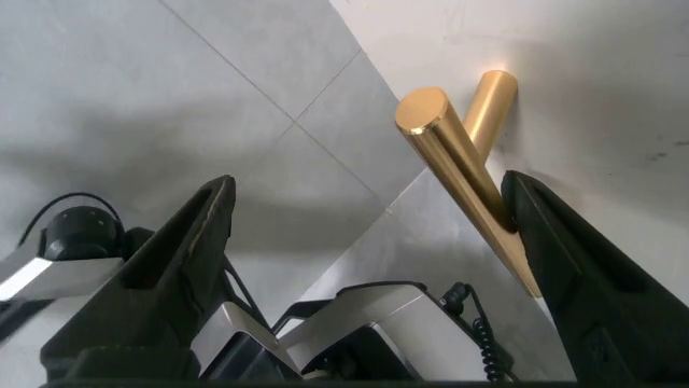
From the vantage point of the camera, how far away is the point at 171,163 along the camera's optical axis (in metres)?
0.656

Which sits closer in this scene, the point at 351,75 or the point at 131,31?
the point at 131,31

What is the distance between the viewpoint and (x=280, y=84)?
65.4 cm

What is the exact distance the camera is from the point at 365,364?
77.4 centimetres

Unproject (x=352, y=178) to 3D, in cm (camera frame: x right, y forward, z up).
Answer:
(2.2, 91.7, 4.4)

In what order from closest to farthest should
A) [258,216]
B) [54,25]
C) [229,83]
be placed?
[54,25], [229,83], [258,216]

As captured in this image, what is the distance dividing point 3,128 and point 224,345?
0.460 m

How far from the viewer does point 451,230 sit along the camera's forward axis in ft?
3.001

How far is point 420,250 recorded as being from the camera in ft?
3.180

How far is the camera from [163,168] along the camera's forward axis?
0.657 meters

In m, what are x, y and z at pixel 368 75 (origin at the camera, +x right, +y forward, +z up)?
(0.051, 0.720, 0.245)

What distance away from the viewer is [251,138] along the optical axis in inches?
27.75

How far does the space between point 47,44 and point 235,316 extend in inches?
18.59

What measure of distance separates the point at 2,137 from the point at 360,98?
23.61 inches

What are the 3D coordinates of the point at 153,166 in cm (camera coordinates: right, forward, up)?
(-35.2, 64.4, 5.4)

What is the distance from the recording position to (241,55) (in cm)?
58.7

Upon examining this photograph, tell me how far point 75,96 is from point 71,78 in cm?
2.9

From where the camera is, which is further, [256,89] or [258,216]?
[258,216]

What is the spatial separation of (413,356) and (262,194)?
19.06 inches

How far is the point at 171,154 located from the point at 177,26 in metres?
0.229

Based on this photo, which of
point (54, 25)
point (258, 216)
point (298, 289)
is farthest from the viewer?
point (298, 289)

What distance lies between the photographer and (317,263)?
1100 millimetres

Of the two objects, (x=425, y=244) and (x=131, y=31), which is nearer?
(x=131, y=31)
